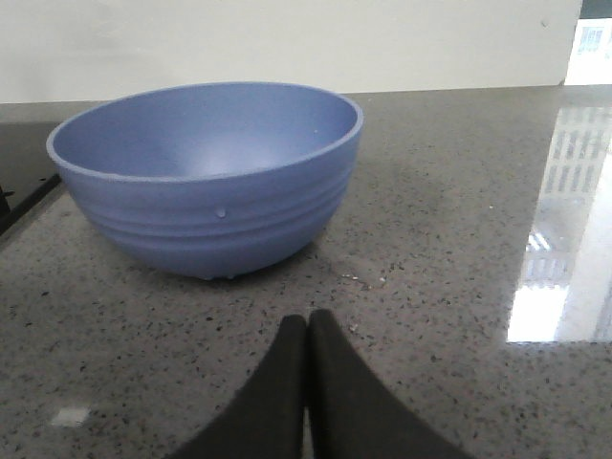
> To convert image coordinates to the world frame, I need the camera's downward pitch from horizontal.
roughly 31 degrees
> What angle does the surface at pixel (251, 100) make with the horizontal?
roughly 78 degrees
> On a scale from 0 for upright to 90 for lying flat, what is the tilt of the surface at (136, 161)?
roughly 10 degrees
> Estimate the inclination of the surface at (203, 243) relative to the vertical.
roughly 17 degrees
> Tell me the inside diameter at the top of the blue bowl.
roughly 147 mm
